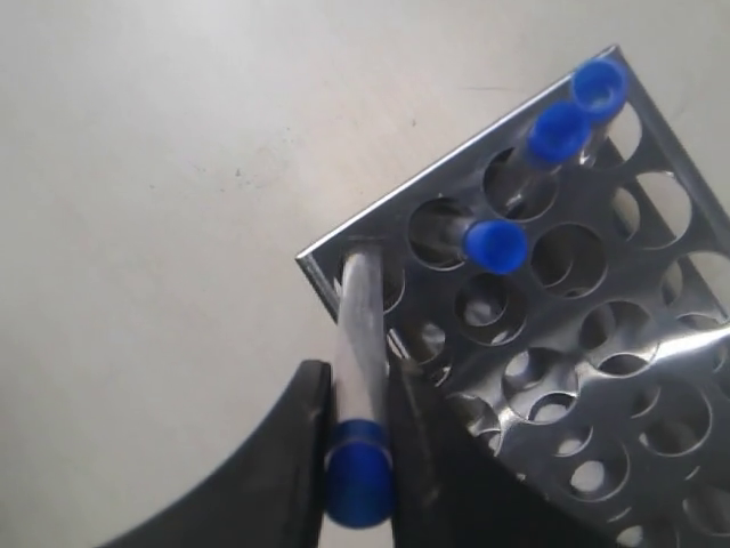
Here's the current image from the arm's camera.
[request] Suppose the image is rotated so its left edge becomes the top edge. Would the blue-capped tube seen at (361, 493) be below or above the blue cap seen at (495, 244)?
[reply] Above.
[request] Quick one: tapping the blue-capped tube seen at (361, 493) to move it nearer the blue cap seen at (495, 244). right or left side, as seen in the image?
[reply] Left.
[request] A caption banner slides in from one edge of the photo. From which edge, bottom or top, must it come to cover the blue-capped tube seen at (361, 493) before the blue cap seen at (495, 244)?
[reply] Bottom.
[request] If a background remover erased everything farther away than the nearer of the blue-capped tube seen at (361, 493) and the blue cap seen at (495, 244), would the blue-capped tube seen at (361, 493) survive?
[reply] Yes.
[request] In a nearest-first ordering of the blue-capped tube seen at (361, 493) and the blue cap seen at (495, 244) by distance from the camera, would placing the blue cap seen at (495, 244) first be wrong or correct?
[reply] Wrong.
